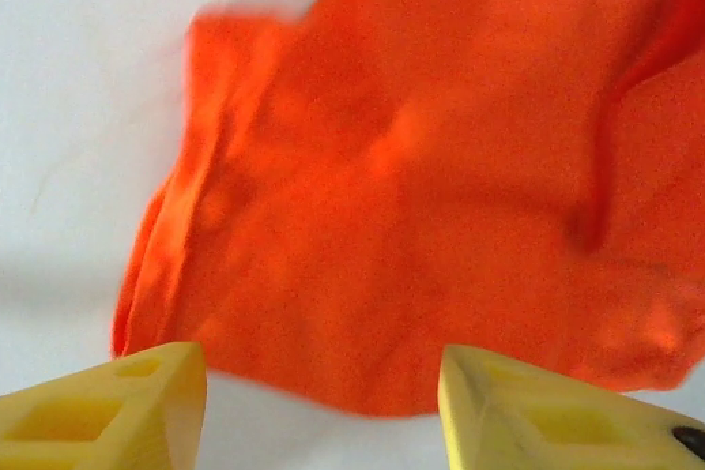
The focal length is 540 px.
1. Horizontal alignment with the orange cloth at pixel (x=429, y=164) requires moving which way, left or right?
Right
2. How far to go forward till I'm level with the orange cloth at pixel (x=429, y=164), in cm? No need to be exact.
13 centimeters
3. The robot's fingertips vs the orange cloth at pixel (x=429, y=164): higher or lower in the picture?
Lower
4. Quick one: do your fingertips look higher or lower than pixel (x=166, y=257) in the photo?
Lower
